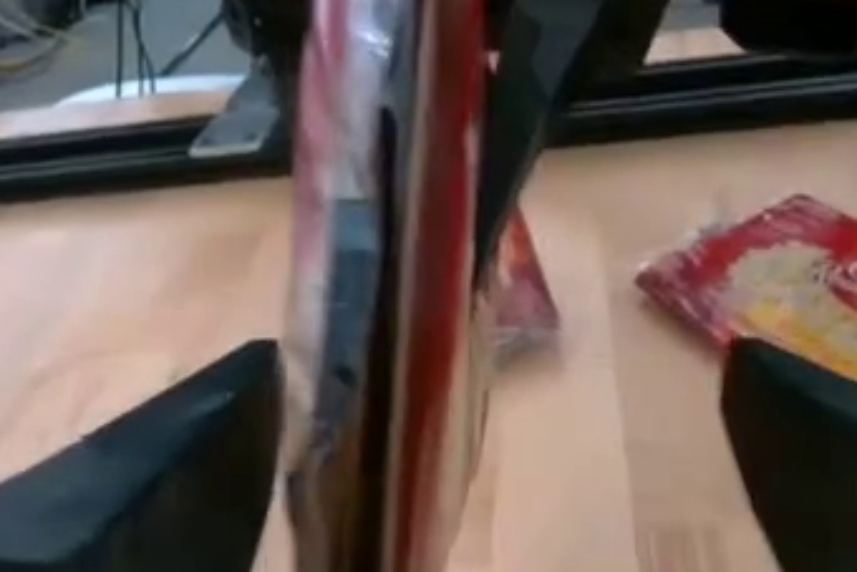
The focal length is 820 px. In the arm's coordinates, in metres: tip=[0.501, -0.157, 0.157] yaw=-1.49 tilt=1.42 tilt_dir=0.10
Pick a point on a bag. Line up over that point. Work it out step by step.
Bag: pixel (389, 240)
Where the gripper would land: below the image
Gap right in the image ≈ -0.008 m
Gap up in the image ≈ -0.025 m (as if seen from straight overhead; perspective puts the point's pixel above the landing spot)
Image right, in the arm's axes = (cos(yaw), sin(yaw)) = (cos(-1.49), sin(-1.49)) = (0.081, -0.997)
Image up, in the arm's axes = (-sin(yaw), cos(yaw)) = (0.997, 0.081)
Move = gap right · image right + gap up · image up = -0.008 · (0.081, -0.997) + (-0.025) · (0.997, 0.081) = (-0.026, 0.006) m
Goal = tip + move = (0.501, -0.157) + (-0.026, 0.006) = (0.475, -0.151) m
Distance to move = √((-0.026)² + 0.006²) = 0.027 m
Already lined up (within 0.02 m)? 0.027 ≥ 0.02, so no
